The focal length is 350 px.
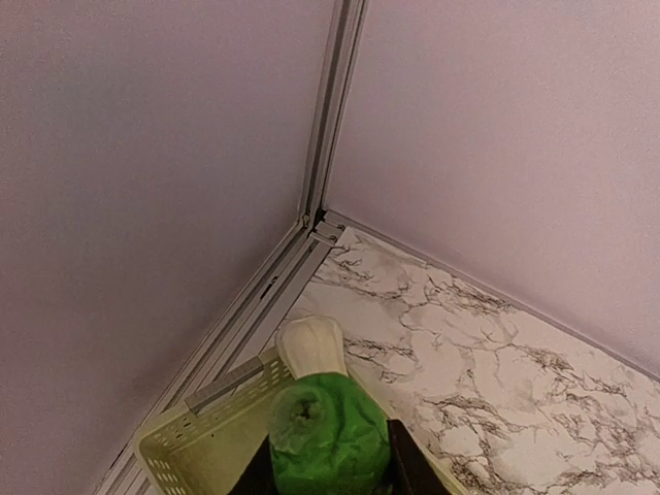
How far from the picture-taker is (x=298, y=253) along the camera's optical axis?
0.531m

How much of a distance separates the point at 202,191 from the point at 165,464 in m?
0.266

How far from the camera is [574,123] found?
329 mm

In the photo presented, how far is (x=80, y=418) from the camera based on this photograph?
0.769 ft

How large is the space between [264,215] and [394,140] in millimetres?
205

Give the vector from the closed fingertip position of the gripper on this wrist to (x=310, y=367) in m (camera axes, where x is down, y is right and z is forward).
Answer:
(0.039, -0.022, 0.181)

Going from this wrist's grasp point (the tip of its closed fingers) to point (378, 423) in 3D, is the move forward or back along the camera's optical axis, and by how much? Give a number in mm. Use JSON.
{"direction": "back", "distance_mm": 17}

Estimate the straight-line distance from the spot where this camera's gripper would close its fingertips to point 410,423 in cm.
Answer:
32.4

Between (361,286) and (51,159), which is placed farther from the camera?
(361,286)

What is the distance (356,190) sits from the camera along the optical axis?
0.542 m

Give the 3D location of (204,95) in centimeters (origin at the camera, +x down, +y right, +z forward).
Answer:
(-12.7, -10.6, 24.6)

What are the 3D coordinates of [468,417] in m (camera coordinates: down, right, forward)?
(0.203, 0.165, 0.382)

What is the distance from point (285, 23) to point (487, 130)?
27.0 centimetres

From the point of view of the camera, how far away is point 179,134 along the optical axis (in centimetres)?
24.3

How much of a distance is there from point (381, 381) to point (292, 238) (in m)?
0.272

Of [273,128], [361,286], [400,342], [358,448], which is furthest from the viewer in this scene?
[361,286]

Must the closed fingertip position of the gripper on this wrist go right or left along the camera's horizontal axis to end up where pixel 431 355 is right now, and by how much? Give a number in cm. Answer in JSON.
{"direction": "right", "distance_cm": 12.4}

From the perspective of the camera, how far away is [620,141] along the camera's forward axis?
0.310 metres

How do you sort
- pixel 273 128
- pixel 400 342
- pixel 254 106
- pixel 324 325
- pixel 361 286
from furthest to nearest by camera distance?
1. pixel 361 286
2. pixel 400 342
3. pixel 273 128
4. pixel 254 106
5. pixel 324 325

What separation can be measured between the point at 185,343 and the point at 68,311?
21.0 centimetres

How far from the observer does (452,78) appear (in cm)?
36.8

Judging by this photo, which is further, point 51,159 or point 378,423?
point 51,159

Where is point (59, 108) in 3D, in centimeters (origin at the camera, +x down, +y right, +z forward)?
(-7.8, -14.8, 13.4)

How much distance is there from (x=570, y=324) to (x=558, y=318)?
1.13 inches

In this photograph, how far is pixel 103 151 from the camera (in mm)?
179

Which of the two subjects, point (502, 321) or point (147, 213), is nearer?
point (147, 213)

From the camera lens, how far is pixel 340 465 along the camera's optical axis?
64mm
